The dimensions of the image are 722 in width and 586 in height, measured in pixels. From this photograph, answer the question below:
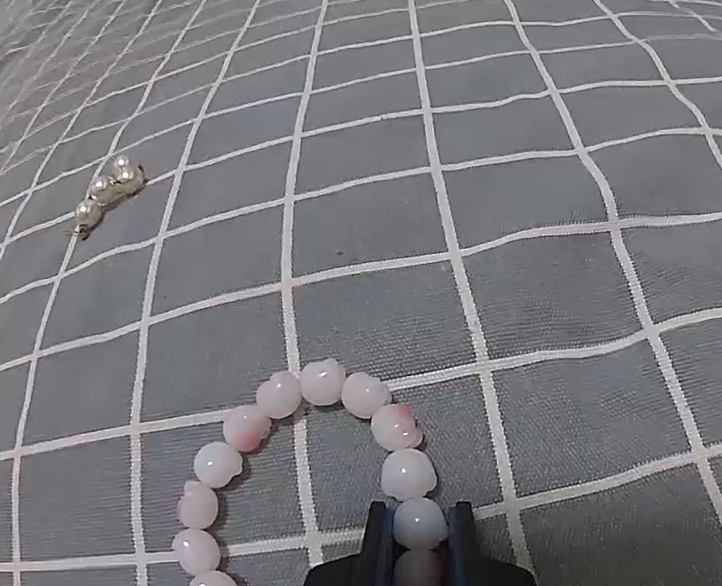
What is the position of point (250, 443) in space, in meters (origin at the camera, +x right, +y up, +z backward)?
(-0.029, -0.037, -0.133)

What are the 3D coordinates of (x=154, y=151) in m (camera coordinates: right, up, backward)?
(-0.094, 0.066, -0.231)

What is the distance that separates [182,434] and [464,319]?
84 mm

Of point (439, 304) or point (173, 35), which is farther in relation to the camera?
point (173, 35)

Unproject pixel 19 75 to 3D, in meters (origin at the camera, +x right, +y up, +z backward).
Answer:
(-0.306, 0.206, -0.390)

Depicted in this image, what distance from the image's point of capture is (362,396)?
0.134 metres

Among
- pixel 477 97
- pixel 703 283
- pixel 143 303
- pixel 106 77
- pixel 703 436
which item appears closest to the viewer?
pixel 703 436

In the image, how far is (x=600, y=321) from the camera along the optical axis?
13.6cm

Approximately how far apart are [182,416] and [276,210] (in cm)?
7.6

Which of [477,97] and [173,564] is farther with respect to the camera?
[477,97]

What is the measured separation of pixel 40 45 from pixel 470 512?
55.3 cm

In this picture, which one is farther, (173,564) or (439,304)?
(439,304)

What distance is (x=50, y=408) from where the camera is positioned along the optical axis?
15.8 cm

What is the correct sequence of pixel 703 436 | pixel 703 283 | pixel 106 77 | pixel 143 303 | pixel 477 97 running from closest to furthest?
pixel 703 436 → pixel 703 283 → pixel 143 303 → pixel 477 97 → pixel 106 77

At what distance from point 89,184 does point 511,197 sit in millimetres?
187

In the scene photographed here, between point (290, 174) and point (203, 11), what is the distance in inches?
9.73

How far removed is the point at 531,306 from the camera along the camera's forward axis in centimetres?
14.3

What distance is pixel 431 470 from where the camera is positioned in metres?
0.120

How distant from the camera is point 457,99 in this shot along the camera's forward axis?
20.4 cm

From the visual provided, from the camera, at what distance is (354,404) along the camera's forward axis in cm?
13.4

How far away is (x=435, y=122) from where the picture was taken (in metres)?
0.196

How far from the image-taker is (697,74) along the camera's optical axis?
184 mm

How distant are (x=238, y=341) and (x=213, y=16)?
28.5 centimetres
